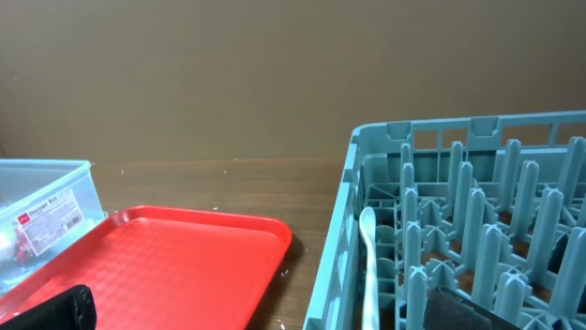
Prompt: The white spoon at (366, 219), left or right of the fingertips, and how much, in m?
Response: Around 0.105 metres to the right.

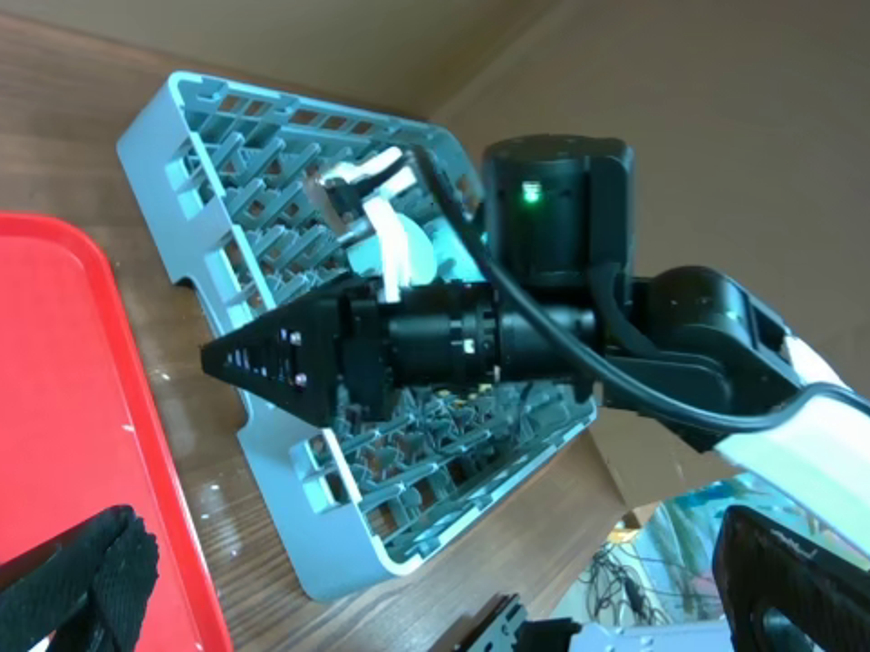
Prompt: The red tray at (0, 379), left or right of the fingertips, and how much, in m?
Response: Around 0.303 metres to the left.

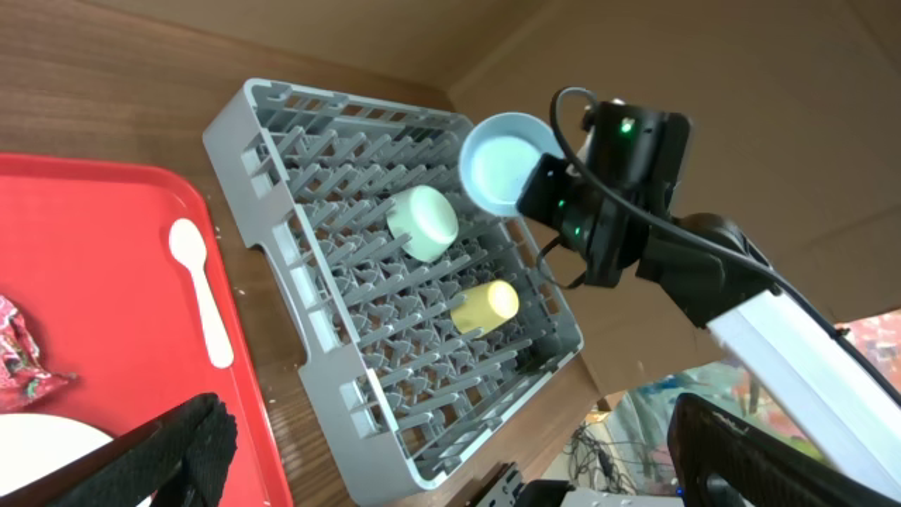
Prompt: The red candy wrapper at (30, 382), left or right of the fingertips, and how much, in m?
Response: Around 0.307 metres to the left.

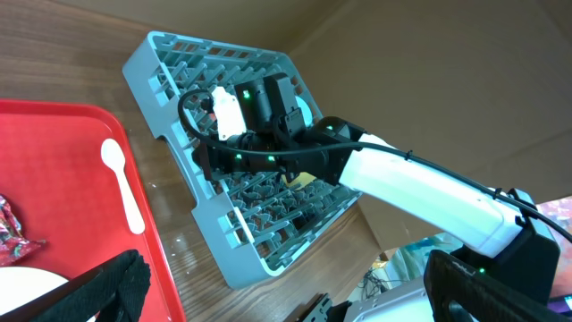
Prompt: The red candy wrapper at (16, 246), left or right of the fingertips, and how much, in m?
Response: Around 0.303 metres to the left.

